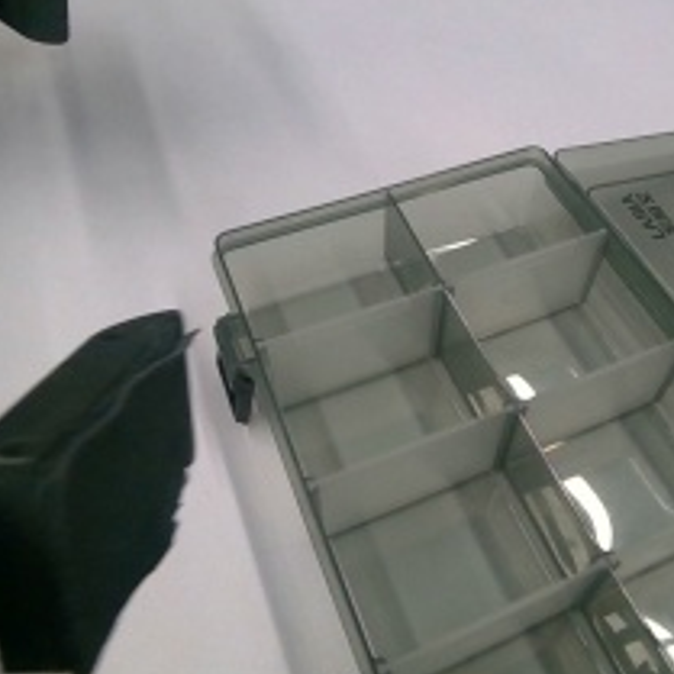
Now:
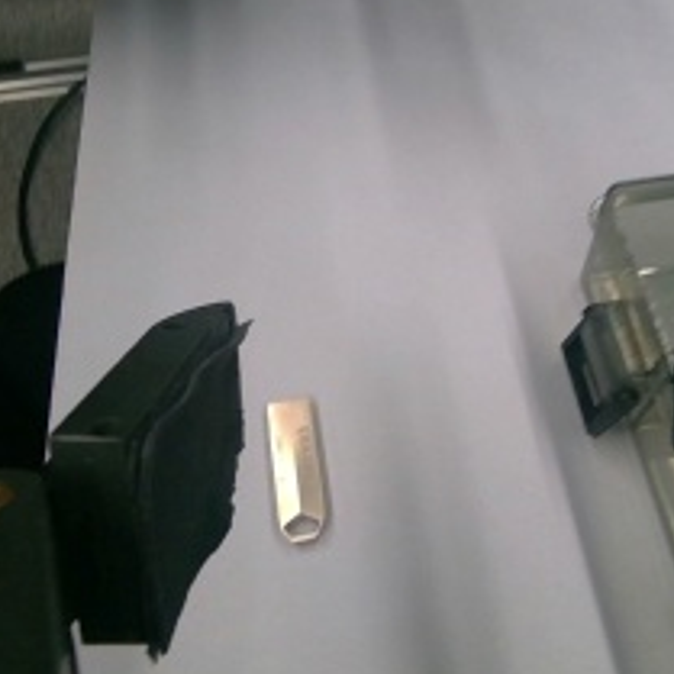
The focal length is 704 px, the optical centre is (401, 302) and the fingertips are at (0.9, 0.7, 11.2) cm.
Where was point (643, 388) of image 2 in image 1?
[252, 374]
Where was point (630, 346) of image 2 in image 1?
[237, 344]
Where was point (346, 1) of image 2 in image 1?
[56, 127]
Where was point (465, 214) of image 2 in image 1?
[152, 278]
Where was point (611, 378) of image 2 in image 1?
[232, 372]
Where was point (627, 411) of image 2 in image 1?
[250, 394]
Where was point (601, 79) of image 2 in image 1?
[262, 162]
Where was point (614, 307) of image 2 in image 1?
[229, 320]
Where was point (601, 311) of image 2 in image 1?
[224, 324]
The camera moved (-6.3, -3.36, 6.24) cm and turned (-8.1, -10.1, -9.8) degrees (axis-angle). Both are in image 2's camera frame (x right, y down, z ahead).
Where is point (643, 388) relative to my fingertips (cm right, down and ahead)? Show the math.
In image 1: (252, 374)
Lens distortion: small
Corrected for the turn = (252, 374) rotated by (8.1, 10.1, 9.8) degrees = (377, 259)
Disparity in x = 377 − 643 = -266 px
Pixels from centre = 377 − 401 = -24 px
Depth = (focal length × move right − pixels from centre × move ahead) ÷ disparity = (704 × (-6.3) − (-24) × 6.24) ÷ (-266) = (-4435.2 − (-149.76)) ÷ (-266) = -4285.44 ÷ (-266) = 16.1 cm
Right of the camera = (x − centre x) × depth ÷ focal length = (643 − 401) × 16.1 ÷ 704 = 5.5 cm
Down from the camera = (y − centre y) × depth ÷ focal length = (388 − 302) × 16.1 ÷ 704 = 2.0 cm
From the fingertips = (right, down, depth) − fingertips = (5.5, 2.0, 16.1) − (0.9, 0.7, 11.2) = (4.6, 1.3, 4.9) cm
Between the fingers? no
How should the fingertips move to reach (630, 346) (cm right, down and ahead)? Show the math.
In image 1: (237, 344)
Lens distortion: small
Corrected for the turn = (237, 344) rotated by (8.1, 10.1, 9.8) degrees = (367, 227)
Disparity in x = 367 − 630 = -263 px
Pixels from centre = 367 − 401 = -34 px
Depth = (focal length × move right − pixels from centre × move ahead) ÷ disparity = (704 × (-6.3) − (-34) × 6.24) ÷ (-263) = (-4435.2 − (-212.16)) ÷ (-263) = -4223.04 ÷ (-263) = 16.1 cm
Right of the camera = (x − centre x) × depth ÷ focal length = (630 − 401) × 16.1 ÷ 704 = 5.2 cm
Down from the camera = (y − centre y) × depth ÷ focal length = (346 − 302) × 16.1 ÷ 704 = 1.0 cm
From the fingertips = (right, down, depth) − fingertips = (5.2, 1.0, 16.1) − (0.9, 0.7, 11.2) = (4.3, 0.3, 4.9) cm
Between the fingers? no
